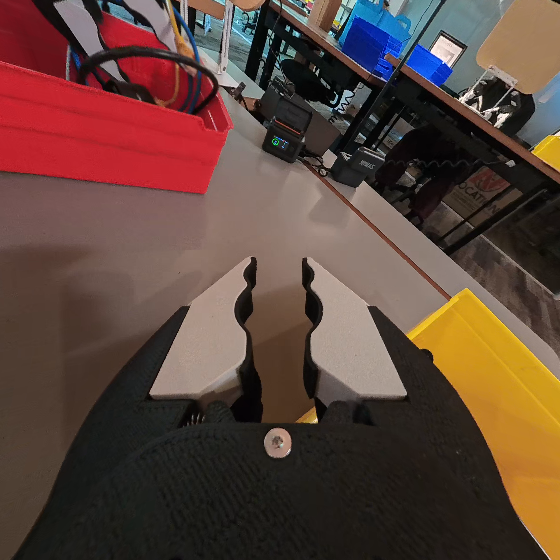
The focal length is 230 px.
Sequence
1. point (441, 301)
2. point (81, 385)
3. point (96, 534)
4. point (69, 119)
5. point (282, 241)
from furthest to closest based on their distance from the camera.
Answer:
point (441, 301)
point (282, 241)
point (69, 119)
point (81, 385)
point (96, 534)

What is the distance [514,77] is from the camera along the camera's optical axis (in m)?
1.087

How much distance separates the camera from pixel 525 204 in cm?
278.1

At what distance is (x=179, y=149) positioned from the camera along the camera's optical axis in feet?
0.865

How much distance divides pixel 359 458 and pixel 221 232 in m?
0.292

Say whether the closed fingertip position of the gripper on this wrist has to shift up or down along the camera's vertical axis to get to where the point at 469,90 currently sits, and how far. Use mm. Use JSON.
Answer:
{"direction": "up", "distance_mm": 1149}

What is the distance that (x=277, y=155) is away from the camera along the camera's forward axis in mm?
493

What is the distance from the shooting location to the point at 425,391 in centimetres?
6.4

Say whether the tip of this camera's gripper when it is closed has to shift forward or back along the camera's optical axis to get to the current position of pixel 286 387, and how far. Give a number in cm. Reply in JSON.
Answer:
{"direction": "forward", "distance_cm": 7.1}

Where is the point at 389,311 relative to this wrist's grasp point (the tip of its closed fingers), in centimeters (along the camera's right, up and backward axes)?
(16.6, -6.2, -20.2)

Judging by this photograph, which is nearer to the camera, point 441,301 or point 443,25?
point 441,301

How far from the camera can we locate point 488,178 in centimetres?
293.7

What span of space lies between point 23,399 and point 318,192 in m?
0.487

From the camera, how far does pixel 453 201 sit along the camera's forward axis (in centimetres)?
320.1

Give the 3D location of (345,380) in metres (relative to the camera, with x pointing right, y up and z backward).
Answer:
(0.019, -0.029, -0.067)

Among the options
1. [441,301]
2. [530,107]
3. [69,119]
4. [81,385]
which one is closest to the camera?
[81,385]

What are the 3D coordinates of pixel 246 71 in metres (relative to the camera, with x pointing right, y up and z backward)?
(-0.279, 1.761, -1.982)

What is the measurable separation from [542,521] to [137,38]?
0.703 m

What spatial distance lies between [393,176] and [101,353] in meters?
2.365

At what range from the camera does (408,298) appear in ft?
1.299

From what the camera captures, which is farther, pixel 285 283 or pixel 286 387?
pixel 285 283

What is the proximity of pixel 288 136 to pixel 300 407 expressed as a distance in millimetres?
472

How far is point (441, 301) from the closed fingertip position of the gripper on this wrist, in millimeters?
413

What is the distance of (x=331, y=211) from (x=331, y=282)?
1.260 feet

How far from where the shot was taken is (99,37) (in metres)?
0.244

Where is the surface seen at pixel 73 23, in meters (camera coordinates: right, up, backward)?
(-0.200, 0.248, -0.227)

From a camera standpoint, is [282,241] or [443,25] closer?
[282,241]
